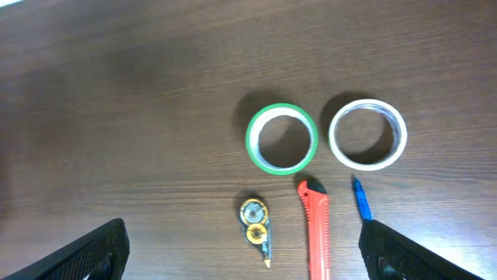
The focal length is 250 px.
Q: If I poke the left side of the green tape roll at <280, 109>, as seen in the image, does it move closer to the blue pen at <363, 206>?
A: Yes
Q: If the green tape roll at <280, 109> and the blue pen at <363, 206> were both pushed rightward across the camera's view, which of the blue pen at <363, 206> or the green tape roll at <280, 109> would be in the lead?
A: The blue pen
